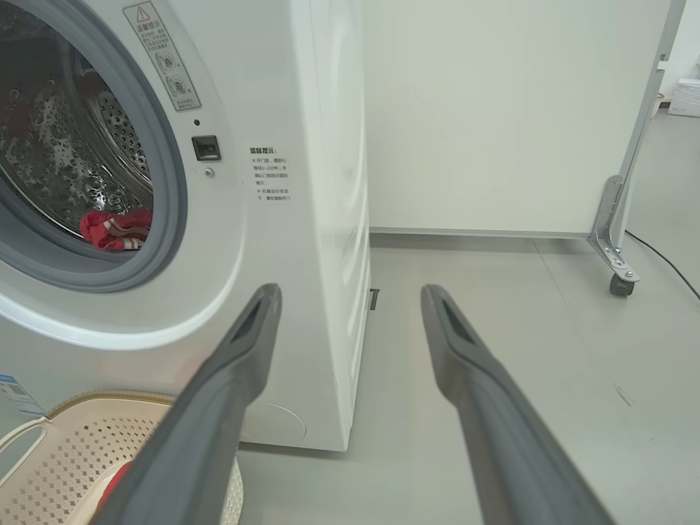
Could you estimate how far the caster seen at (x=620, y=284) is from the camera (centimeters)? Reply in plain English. Close to 78.6 cm.
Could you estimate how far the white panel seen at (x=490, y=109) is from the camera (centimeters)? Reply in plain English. Close to 81.0 cm.
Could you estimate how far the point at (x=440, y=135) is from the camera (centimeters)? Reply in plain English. Close to 85.0 cm.
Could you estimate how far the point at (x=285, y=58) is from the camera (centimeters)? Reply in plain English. Close to 24.9 cm.
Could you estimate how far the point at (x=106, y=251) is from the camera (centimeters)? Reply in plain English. Close to 42.1 cm.
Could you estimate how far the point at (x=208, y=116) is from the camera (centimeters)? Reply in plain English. Close to 28.6 cm.
